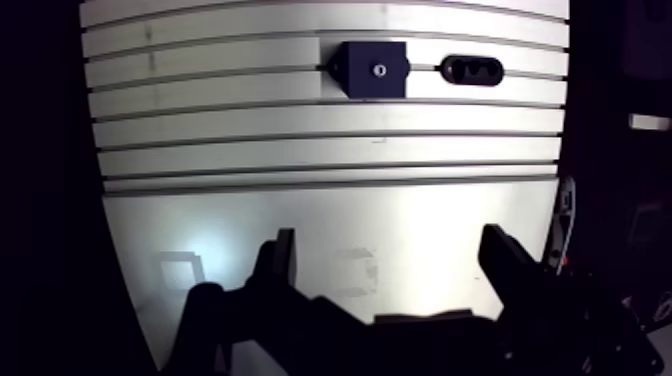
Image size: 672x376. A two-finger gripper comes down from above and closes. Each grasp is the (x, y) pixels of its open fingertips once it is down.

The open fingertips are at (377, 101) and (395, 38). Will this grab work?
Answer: Yes

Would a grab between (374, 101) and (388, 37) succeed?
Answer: Yes

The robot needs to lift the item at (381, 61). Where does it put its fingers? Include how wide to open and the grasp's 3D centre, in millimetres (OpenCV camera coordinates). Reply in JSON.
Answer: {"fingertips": [[367, 35], [367, 102]], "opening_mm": 90, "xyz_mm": [61, -162, 488]}

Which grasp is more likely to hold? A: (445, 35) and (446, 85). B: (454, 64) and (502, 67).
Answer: B

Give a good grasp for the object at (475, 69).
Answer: [[478, 90], [479, 54]]

